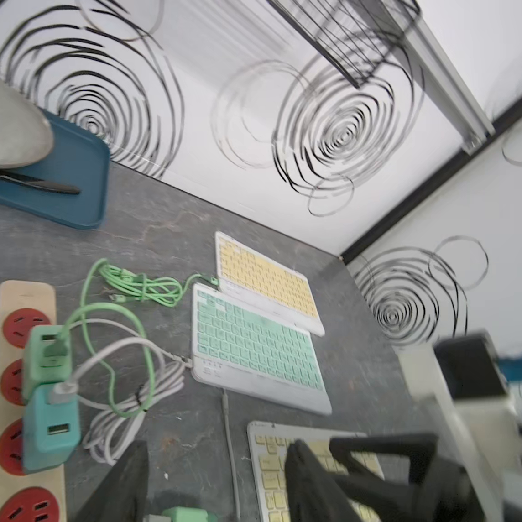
- Where does the green keyboard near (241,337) sit, left or right, with respect to the gripper? Reply in plain English.
- From what I can see, right.
- need to line the fingers up with the power strip, which way, left or right? Reply in plain English.
- Looks like left.
- Tell me whether the plug near (46,368) sits left of the fingers.
- Yes
- How far in the gripper's pointing direction does the green keyboard lie beyond the fingertips? In mm, please. Roughly is fine. Reply in plain English.
- Estimated 294 mm.
- Teleop check — nudging the hand 20 mm forward, would it still be short of the power strip?
- Yes
- How far should I advance the hand so its fingertips are level with the plug near (46,368)? In mm, please. Roughly is fine. Reply in plain English.
- 97 mm or so.
